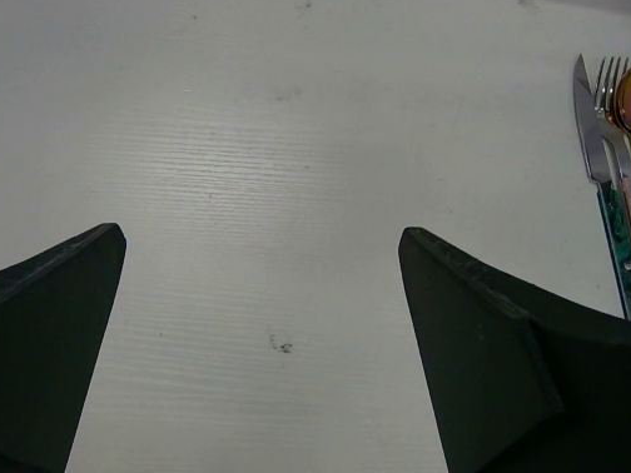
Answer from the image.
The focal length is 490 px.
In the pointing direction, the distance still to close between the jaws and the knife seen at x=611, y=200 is 13.9 centimeters.
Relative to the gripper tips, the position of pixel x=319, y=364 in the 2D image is lower.
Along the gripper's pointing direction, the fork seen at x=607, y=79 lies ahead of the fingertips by 23.6 centimeters.
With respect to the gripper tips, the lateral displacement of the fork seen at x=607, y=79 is 27.5 centimeters right.
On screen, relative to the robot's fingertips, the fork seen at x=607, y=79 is higher.
